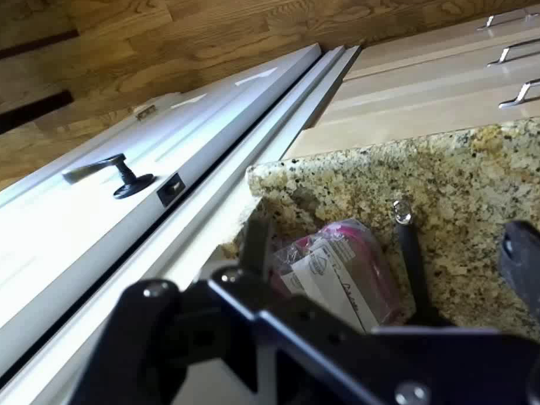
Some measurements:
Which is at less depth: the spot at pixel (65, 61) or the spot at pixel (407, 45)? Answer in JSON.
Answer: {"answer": "spot at pixel (407, 45)"}
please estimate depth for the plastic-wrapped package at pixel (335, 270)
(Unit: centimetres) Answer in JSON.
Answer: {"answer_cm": 50.5}
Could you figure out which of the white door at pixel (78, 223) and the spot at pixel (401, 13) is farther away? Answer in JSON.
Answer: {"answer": "spot at pixel (401, 13)"}
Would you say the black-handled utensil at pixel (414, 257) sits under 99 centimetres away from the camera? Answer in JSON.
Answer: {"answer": true}
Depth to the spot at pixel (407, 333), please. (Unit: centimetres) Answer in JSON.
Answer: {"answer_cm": 9.3}
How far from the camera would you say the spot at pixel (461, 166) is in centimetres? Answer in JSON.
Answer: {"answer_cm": 45.1}
